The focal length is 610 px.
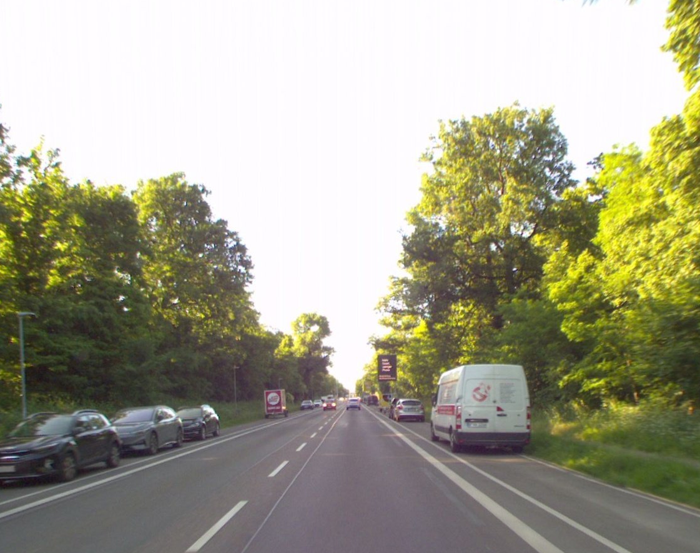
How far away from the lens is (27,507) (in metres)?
9.21

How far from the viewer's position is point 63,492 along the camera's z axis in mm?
10594

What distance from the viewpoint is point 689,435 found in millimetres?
15504

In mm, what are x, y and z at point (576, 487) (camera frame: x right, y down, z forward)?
(3831, 3515, 9832)

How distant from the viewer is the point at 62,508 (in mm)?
8842

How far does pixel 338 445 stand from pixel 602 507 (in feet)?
39.1

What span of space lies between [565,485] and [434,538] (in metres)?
5.02

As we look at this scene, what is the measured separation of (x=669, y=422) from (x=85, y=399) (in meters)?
31.5

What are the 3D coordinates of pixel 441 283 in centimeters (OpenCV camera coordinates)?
(725, 74, 4963)

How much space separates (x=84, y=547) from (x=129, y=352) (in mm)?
33103

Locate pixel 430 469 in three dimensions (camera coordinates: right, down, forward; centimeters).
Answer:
(168, 402, 1234)

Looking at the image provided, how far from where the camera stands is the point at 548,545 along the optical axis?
5.85m

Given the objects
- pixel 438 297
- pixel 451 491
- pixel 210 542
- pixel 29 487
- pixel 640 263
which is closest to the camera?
pixel 210 542

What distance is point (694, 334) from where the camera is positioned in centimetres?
1702

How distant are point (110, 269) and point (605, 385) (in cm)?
3145

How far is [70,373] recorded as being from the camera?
35105 millimetres

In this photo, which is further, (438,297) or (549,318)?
(438,297)

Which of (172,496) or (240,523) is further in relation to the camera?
(172,496)

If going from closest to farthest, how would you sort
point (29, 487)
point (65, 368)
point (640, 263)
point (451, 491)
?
point (451, 491), point (29, 487), point (640, 263), point (65, 368)

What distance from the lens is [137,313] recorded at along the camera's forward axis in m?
40.0

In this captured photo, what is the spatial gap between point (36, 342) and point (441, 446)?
2404cm

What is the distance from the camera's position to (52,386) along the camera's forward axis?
3324 centimetres

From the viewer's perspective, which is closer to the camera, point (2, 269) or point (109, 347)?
point (2, 269)
